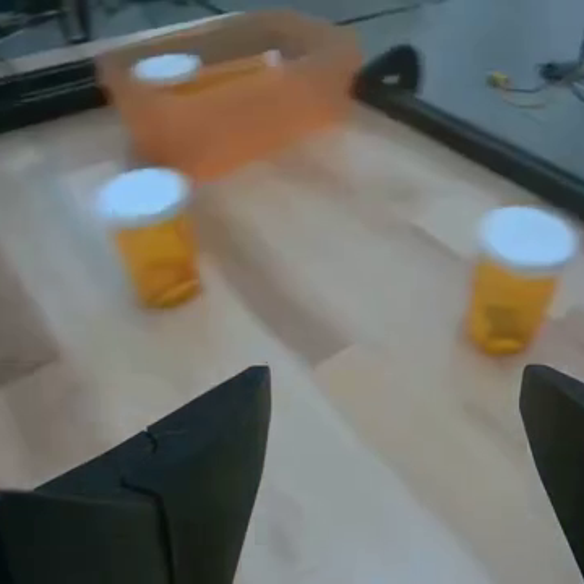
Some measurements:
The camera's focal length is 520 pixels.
> In a 1x2 grid whose cells are indexed by increasing x, which cell contains the white cap seen at (164,70), column 0 or column 1?
(a) column 1
(b) column 0
(b) column 0
> From the camera's view, is it false that the white cap seen at (164,70) is to the right of the gripper?
(a) yes
(b) no
(a) yes
